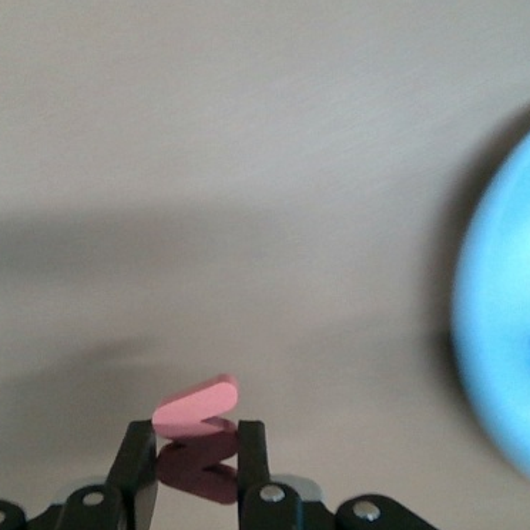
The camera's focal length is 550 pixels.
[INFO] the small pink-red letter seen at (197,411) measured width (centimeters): 1.8
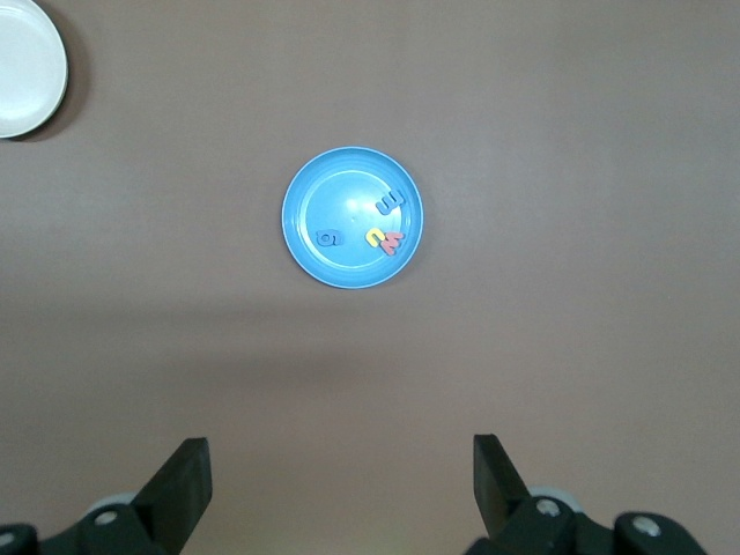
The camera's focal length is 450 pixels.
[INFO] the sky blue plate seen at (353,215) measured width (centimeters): 19.9
